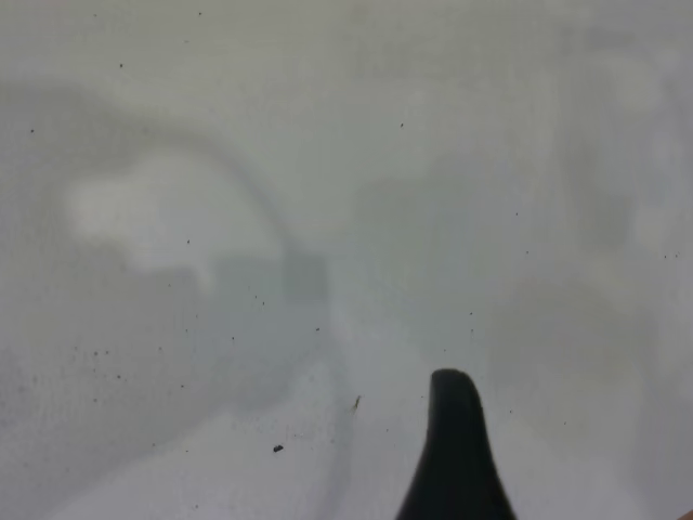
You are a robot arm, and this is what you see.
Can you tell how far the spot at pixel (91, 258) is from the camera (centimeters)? 21.4
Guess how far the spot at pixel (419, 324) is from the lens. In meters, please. 0.276
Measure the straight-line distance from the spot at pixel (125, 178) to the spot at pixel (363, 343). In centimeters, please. 10.9
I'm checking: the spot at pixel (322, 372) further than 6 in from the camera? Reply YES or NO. YES
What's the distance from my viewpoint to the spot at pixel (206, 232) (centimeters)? 23.0
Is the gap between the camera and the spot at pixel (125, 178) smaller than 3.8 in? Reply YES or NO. NO
